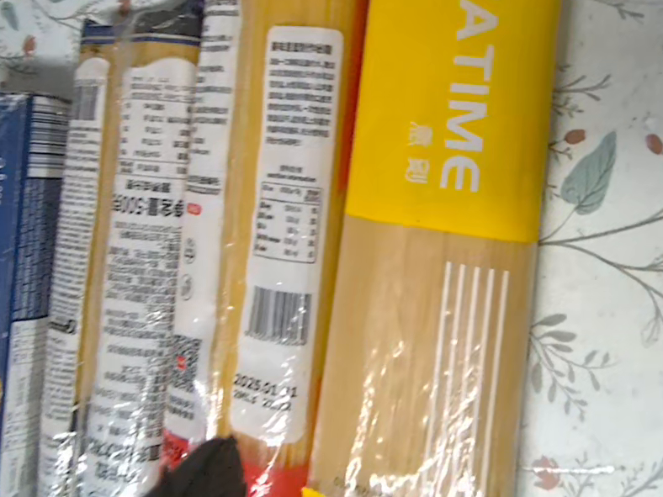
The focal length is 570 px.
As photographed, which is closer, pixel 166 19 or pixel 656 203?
pixel 656 203

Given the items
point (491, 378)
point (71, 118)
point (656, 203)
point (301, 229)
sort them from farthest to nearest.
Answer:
point (71, 118), point (301, 229), point (491, 378), point (656, 203)

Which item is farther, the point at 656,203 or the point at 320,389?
the point at 320,389

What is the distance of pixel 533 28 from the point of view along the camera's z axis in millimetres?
193

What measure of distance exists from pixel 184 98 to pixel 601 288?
8.19 inches

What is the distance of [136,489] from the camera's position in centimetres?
31.3

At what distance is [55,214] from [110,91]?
78 mm

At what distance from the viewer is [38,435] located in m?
0.36

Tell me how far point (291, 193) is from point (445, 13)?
3.79 inches

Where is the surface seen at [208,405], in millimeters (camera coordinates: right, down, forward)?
(-48, 61, 280)

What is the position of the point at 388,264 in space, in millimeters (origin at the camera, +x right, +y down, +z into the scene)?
(24, 5, 231)

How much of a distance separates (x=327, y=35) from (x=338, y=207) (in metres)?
0.07

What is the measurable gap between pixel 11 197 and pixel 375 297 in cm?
20.7

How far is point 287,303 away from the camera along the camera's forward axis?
25.6 centimetres

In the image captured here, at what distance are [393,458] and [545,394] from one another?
0.208 feet

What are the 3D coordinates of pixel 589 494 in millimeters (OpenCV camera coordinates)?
(100, 89, 216)

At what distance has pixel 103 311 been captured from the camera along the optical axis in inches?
12.31

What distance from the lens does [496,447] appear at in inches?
8.60

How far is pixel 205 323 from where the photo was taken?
281 mm

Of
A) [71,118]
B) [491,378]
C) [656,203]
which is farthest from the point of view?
[71,118]

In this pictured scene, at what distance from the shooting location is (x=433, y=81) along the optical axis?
0.21 metres

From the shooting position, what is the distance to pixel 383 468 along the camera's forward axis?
23.7cm

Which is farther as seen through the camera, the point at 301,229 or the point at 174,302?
the point at 174,302
